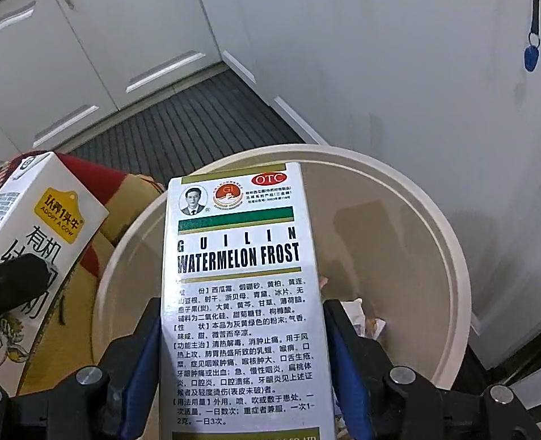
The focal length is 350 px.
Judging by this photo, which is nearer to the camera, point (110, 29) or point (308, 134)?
point (308, 134)

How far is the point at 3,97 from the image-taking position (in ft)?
3.198

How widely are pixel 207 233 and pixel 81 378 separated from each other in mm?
61

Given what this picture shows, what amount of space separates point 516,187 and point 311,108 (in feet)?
1.712

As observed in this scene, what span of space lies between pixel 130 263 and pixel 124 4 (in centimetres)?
113.9

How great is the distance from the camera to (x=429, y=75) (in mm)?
336

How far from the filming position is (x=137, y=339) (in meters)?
0.089

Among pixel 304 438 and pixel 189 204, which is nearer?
pixel 304 438

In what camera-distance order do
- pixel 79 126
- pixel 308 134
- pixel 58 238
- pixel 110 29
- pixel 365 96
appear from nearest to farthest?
pixel 58 238
pixel 365 96
pixel 308 134
pixel 110 29
pixel 79 126

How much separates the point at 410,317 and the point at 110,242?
0.316 m

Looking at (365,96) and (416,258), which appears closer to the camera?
(416,258)

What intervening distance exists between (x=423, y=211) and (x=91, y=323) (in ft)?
0.832

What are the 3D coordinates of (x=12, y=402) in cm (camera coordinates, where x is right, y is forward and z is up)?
(-6.2, 6.0, -4.5)

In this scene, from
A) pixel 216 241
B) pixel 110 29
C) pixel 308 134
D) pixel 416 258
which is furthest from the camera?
pixel 110 29

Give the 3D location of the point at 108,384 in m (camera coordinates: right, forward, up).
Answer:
(-0.038, 0.070, -0.040)

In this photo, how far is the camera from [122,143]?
3.928 feet

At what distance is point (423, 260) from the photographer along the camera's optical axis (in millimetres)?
246

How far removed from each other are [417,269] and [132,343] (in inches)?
9.30

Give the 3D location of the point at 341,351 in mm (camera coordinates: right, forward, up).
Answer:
(20, 90, -36)

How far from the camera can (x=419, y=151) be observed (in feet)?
1.422

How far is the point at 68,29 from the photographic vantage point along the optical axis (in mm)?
947

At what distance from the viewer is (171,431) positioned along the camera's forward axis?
8.3 cm

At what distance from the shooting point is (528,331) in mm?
354
